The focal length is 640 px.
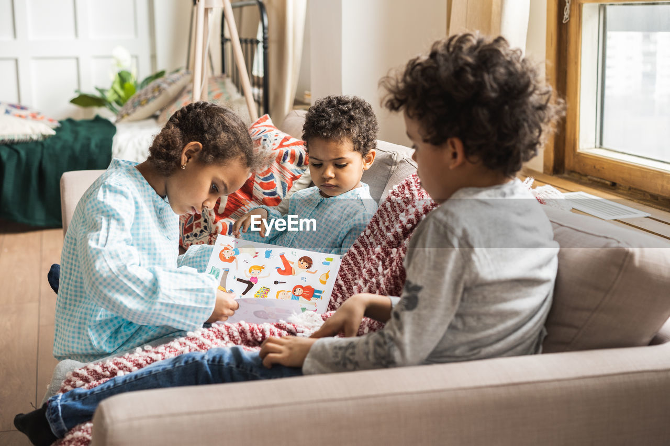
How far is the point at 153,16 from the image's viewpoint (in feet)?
16.3

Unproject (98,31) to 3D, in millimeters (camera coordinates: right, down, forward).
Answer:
(-1771, -1436, 4820)

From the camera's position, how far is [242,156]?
1365 millimetres

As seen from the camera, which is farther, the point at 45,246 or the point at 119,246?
the point at 45,246

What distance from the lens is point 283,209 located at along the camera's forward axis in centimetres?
195

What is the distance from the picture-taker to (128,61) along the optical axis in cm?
460

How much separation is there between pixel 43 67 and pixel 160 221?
3.93 meters

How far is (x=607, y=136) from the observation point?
7.31 feet

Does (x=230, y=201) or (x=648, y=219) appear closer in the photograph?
(x=648, y=219)

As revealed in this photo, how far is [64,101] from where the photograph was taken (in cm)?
485

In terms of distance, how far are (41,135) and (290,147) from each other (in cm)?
205

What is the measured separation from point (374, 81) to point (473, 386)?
7.14ft

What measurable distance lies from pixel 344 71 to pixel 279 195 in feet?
2.99

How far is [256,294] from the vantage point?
4.76 feet

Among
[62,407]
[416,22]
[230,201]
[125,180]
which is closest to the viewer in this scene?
[62,407]

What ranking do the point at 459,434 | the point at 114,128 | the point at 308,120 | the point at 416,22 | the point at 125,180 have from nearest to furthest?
the point at 459,434, the point at 125,180, the point at 308,120, the point at 416,22, the point at 114,128

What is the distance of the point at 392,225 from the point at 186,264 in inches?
23.2

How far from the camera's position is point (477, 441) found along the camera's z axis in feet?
2.74

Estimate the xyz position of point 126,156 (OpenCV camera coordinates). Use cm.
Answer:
(-113, -36, 349)

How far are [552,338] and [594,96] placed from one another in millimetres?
1469

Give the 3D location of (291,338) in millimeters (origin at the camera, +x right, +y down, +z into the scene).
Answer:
(-67, 178, 990)

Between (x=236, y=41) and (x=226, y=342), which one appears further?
(x=236, y=41)

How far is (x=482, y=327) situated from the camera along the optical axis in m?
0.90
